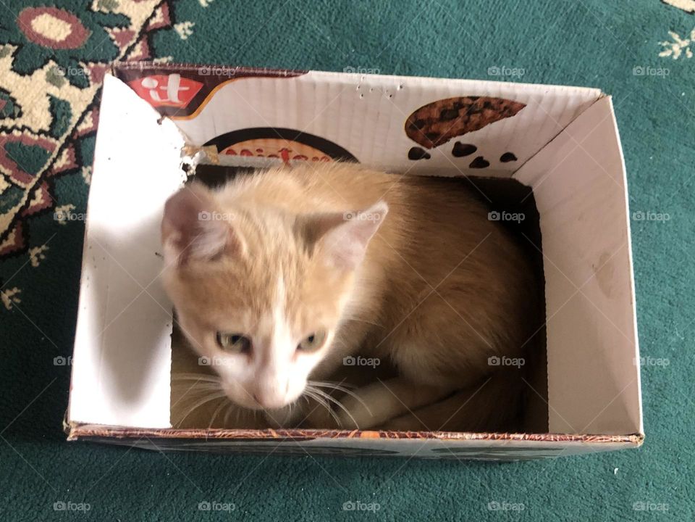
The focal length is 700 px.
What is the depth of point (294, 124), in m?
0.444
